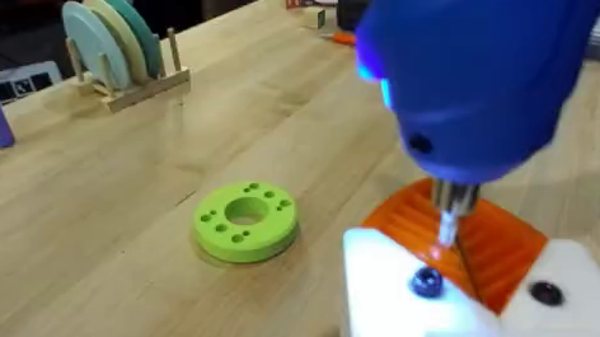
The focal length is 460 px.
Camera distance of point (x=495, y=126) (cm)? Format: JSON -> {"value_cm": 9.4}
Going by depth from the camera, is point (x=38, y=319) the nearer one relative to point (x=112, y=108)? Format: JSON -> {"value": true}
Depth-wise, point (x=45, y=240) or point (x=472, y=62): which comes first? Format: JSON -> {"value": "point (x=472, y=62)"}
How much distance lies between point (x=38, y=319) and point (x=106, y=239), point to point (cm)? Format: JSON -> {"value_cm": 8.2}
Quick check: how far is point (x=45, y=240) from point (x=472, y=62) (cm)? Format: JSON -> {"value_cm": 41.1}
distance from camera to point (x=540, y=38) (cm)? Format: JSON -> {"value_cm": 8.2}
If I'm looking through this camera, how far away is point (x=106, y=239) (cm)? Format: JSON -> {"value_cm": 40.5}
